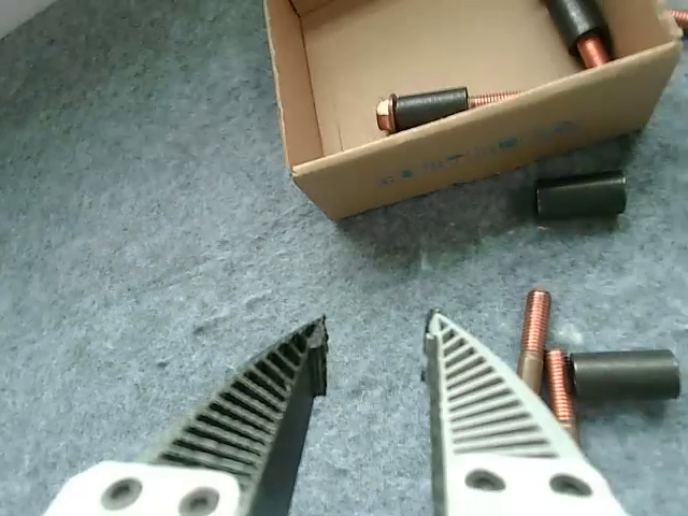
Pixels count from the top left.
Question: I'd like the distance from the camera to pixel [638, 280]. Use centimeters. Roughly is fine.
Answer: about 20 cm

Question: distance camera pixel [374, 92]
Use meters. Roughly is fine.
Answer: about 0.27 m

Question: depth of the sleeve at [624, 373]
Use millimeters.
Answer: about 180 mm

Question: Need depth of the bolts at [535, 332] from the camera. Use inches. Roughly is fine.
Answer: about 8 in

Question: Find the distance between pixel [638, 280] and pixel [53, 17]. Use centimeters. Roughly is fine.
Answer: about 47 cm

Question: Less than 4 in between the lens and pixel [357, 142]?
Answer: no

